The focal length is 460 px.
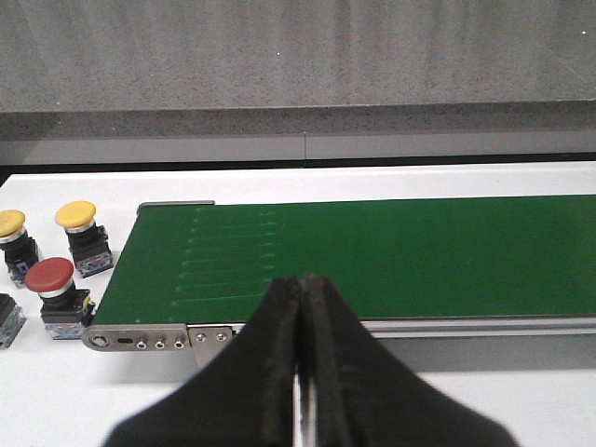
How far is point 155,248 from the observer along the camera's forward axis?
422 millimetres

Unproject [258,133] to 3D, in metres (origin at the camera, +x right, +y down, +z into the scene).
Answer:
(-0.054, -0.093, 0.612)

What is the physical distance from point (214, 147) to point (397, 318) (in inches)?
14.71

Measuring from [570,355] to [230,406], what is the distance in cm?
42.8

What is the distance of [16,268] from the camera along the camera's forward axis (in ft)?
1.516

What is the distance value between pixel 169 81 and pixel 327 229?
1.186ft

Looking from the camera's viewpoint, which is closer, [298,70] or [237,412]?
[237,412]

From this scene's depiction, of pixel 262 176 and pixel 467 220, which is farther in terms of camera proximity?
pixel 262 176

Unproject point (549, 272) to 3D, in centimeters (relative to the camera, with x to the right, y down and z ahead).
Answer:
(20.9, 5.8, 38.3)

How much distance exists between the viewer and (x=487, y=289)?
1.217ft

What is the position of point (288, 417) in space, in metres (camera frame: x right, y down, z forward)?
(-0.002, 0.031, 0.067)

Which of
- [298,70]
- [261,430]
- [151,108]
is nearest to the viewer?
[261,430]

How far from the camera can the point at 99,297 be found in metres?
0.465

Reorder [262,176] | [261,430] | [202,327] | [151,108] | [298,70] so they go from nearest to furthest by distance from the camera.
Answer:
[261,430] < [202,327] < [151,108] < [262,176] < [298,70]

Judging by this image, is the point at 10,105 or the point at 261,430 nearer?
the point at 261,430

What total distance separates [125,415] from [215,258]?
0.142 metres

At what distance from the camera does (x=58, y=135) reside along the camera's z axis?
2.013 feet

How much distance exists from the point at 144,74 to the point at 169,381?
0.459m

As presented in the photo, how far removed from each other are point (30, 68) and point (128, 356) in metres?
0.517

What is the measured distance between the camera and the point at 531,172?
0.618 metres

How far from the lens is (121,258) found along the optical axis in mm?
413

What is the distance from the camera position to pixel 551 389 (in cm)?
37.5

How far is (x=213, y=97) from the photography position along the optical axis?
60.7 centimetres
